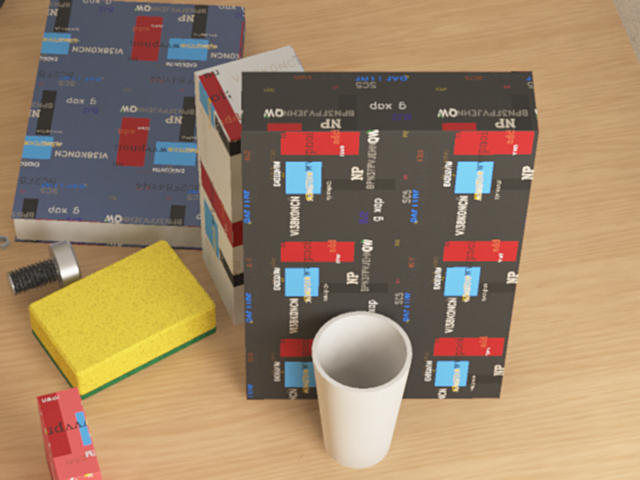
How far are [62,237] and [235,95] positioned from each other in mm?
242

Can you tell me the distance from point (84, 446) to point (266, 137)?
251 millimetres

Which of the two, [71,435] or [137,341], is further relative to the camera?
[137,341]

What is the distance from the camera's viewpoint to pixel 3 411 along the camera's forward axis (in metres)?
1.466

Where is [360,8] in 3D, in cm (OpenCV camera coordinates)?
(3.4, -19.2, 172.3)

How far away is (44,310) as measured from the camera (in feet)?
4.861

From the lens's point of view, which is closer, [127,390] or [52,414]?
[52,414]

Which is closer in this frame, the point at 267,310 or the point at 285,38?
the point at 267,310

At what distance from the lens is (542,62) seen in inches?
66.43

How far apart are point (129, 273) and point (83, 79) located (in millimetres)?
201

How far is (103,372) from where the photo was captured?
4.797 ft

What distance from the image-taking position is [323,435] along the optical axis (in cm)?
144.4

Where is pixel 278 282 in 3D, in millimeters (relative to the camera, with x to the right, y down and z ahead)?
(-27, 28, 1369)

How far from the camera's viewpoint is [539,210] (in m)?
1.589

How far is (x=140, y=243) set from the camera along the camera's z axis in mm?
1560

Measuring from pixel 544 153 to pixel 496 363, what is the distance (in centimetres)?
24.3

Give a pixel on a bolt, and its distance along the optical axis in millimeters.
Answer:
[47, 270], 1513 millimeters

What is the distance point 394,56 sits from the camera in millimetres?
1689

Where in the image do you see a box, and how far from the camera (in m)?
[384, 219], 1.319 m
